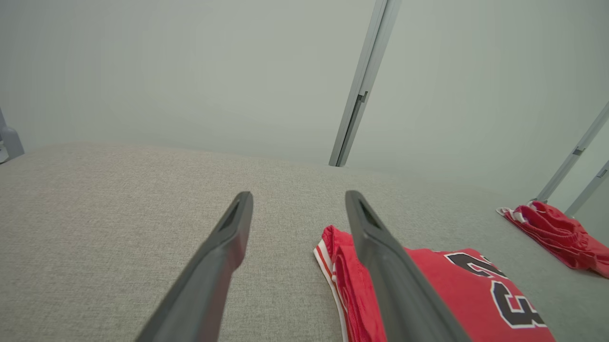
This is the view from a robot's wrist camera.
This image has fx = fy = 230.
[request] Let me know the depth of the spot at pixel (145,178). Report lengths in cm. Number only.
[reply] 32.4
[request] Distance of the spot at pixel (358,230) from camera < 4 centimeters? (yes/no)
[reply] No
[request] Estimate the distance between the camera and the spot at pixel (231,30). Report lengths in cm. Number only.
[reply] 56.2
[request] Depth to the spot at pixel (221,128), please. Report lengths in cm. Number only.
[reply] 66.8
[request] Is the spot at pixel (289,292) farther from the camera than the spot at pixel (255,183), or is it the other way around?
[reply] spot at pixel (255,183)
